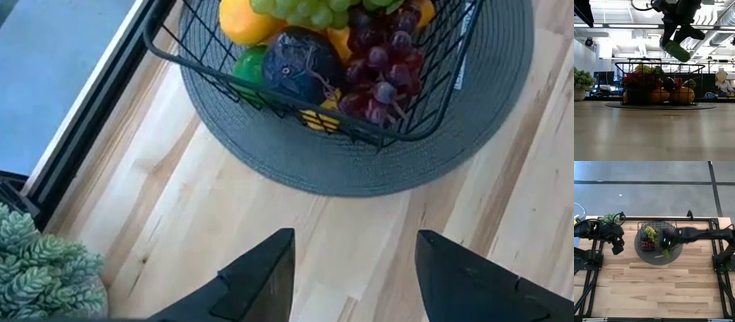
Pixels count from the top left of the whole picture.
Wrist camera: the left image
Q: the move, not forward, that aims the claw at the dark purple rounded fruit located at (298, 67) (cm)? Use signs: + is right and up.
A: [-3.4, +4.2]
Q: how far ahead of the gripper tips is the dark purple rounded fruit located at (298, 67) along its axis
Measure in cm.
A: 19.5
